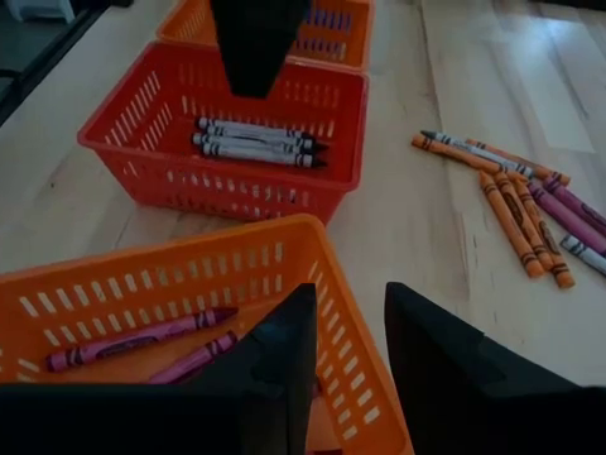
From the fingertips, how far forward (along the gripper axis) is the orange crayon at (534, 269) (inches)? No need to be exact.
About 5 inches.

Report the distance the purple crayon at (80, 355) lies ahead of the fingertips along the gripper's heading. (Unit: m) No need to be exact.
About 0.07 metres.

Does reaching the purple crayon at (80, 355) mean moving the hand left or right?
Left.

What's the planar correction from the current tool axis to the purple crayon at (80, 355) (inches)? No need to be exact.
Left 5 inches and down 3 inches.

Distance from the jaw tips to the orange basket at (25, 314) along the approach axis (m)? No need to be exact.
About 0.06 metres.

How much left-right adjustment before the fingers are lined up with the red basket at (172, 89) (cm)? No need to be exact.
Left 11 centimetres.

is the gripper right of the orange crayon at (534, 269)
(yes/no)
No.

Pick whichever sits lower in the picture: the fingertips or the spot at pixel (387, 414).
The spot at pixel (387, 414).

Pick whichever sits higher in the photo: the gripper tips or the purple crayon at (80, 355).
The gripper tips.

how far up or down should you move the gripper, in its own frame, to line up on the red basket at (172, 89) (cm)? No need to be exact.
Up 5 centimetres.

